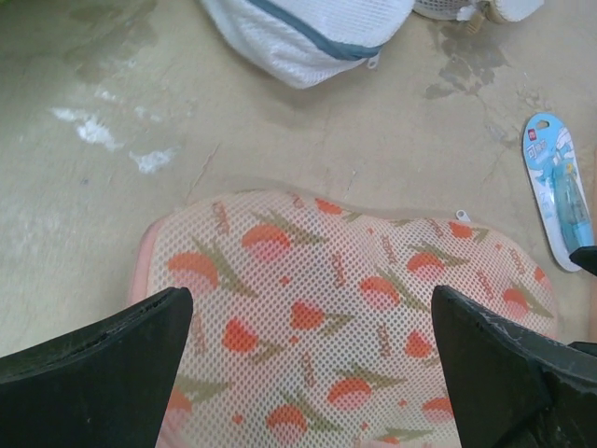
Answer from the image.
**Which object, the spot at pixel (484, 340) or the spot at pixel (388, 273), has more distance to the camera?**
spot at pixel (388, 273)

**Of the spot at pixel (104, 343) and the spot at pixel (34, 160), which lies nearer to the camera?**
spot at pixel (104, 343)

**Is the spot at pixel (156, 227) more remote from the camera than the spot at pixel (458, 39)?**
Nope

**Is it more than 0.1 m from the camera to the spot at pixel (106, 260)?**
Yep

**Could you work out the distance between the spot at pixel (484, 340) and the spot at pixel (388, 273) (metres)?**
0.175

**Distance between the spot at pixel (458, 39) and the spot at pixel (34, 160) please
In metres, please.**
0.355

